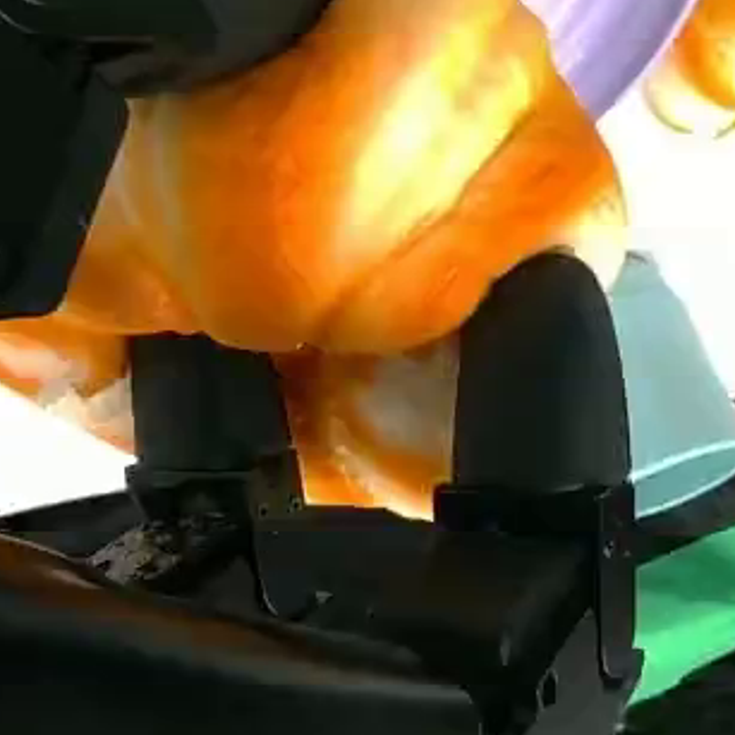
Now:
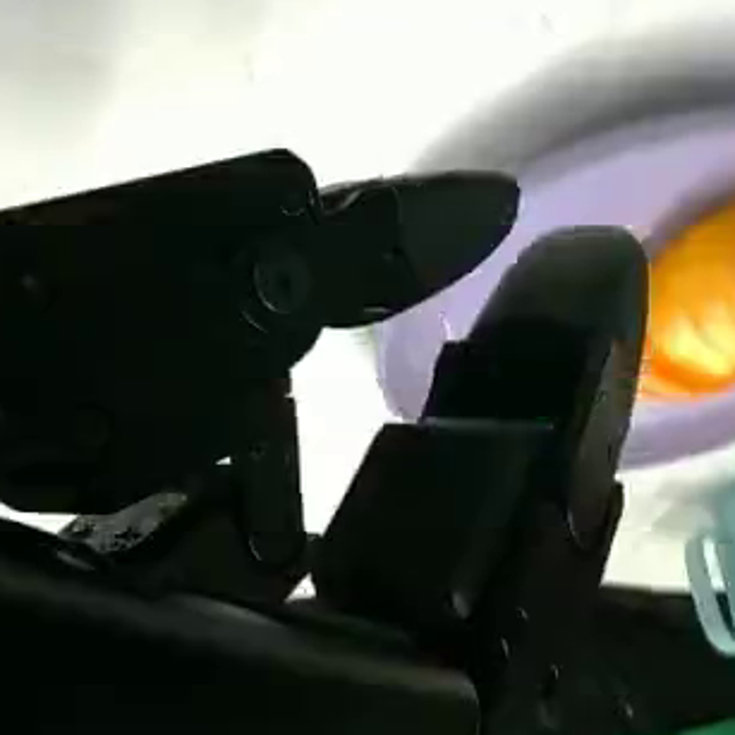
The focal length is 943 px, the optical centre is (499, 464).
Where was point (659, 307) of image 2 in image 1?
out of view
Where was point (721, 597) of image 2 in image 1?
hidden
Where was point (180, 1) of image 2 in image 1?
out of view
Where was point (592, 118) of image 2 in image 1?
out of view
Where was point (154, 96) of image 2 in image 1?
out of view
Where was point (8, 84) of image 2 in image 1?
out of view
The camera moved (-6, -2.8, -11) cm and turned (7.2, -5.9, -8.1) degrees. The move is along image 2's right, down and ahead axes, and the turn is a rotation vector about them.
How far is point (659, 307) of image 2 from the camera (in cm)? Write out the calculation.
Same point in image 1: out of view, so can't triangulate
Depth by eye ≈ 29.2 cm
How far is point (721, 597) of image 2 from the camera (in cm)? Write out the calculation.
Same point in image 1: hidden, so can't triangulate
Depth by eye ≈ 49.4 cm
